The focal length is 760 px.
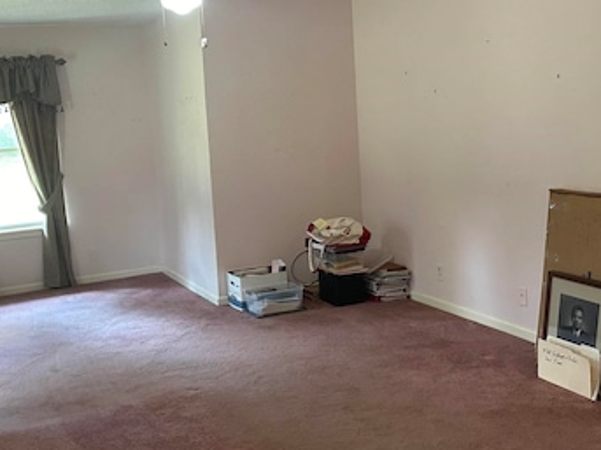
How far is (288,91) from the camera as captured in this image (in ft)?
19.1

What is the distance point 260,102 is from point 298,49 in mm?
509

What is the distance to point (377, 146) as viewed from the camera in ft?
19.2

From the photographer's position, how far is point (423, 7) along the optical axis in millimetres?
5062

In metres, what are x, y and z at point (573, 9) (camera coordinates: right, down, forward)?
(1.42, -1.12, 3.96)

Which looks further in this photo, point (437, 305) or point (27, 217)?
point (27, 217)

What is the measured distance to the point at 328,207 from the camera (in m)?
6.07

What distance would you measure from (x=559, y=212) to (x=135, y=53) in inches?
168

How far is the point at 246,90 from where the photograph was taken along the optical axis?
5.69m

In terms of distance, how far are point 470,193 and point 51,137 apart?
3.68m

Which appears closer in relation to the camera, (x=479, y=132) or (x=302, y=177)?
(x=479, y=132)

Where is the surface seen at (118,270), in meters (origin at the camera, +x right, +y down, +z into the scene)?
(-1.70, 0.42, 7.04)

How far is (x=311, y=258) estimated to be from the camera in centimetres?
577

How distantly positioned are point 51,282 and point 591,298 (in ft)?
15.3

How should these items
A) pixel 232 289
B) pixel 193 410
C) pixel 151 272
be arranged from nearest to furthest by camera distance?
pixel 193 410, pixel 232 289, pixel 151 272

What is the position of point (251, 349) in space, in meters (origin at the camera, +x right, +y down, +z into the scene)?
(-0.31, 0.76, 4.72)

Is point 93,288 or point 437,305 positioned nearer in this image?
point 437,305

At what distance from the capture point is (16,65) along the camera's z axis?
6321mm

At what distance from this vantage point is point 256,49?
18.6 ft

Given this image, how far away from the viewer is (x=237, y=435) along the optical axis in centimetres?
350

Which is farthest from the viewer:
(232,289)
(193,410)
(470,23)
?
(232,289)

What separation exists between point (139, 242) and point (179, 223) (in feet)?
2.29

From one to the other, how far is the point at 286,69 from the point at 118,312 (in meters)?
2.26
